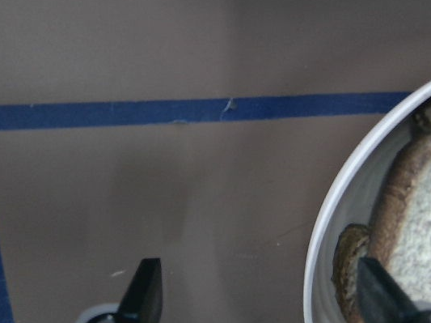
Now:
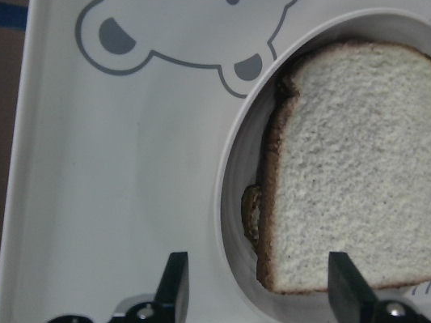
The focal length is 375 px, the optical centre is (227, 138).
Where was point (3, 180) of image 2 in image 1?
out of view
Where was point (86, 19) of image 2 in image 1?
out of view
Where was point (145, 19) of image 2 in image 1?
out of view
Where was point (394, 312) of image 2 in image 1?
on the gripper
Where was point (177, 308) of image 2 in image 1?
on the gripper
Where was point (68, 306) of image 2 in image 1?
out of view
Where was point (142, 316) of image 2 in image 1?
on the gripper
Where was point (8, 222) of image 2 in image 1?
out of view
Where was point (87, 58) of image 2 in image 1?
out of view
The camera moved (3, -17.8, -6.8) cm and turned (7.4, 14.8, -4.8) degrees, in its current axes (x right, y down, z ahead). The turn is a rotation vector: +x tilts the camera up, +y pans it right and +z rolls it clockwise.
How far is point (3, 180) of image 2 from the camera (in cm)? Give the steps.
Match in image 1: out of view, so can't triangulate
Estimated depth ≈ 16.9 cm
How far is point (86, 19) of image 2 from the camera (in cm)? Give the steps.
Match in image 1: out of view, so can't triangulate
Estimated depth ≈ 16.7 cm
